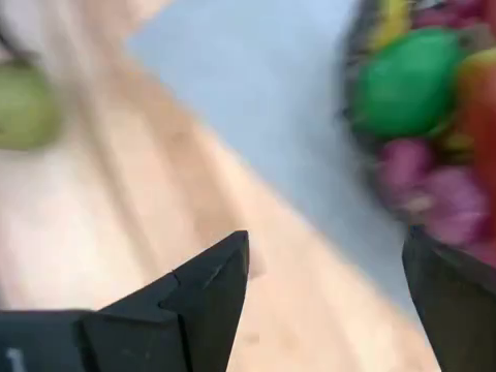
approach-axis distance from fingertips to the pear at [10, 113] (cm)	18.7
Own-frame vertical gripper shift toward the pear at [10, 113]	up
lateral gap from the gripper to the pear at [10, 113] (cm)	24.8 to the left
